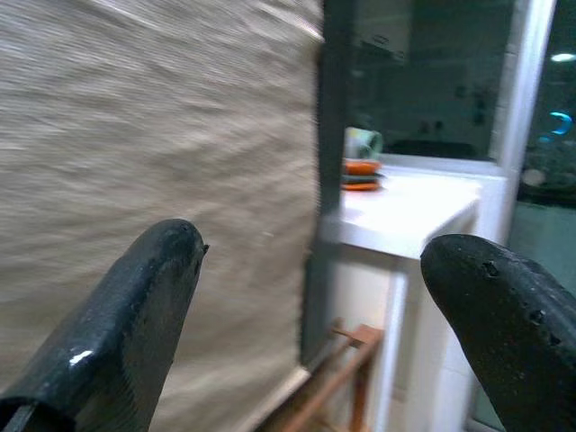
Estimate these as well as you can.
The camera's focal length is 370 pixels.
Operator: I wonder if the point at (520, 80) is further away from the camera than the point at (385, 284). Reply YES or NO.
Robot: YES
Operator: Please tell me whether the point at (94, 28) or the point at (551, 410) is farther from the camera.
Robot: the point at (94, 28)
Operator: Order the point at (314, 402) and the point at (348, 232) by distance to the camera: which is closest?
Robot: the point at (314, 402)
